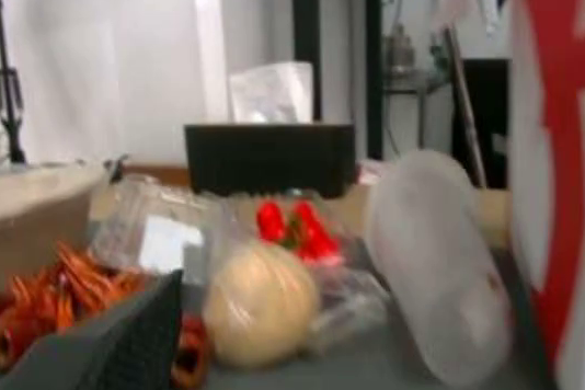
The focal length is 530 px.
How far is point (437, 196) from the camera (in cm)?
38.7
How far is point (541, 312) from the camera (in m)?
0.327
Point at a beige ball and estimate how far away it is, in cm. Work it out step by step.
Position in the image: (262, 305)
Endpoints: (209, 290), (310, 324)
Size in the image = √((310 - 209)² + (324 - 290)²) = 107 px
True size ≈ 6.8 cm
Distance = focal length · true size / size in the image = 530 · 6.8 / 107 = 33.7 cm
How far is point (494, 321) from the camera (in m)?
0.312
